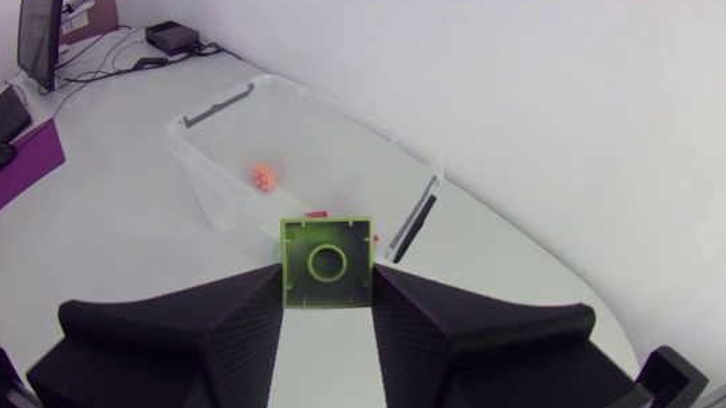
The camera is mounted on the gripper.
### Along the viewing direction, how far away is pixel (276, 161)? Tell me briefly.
From the lens, pixel (276, 161) is about 47.9 cm away.

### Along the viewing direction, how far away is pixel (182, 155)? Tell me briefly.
From the lens, pixel (182, 155) is about 27.4 cm away.

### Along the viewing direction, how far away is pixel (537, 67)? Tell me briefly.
From the lens, pixel (537, 67) is about 40.1 cm away.

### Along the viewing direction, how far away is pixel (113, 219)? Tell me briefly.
From the lens, pixel (113, 219) is about 37.6 cm away.

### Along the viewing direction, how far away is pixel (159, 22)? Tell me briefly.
From the lens, pixel (159, 22) is about 98.7 cm away.

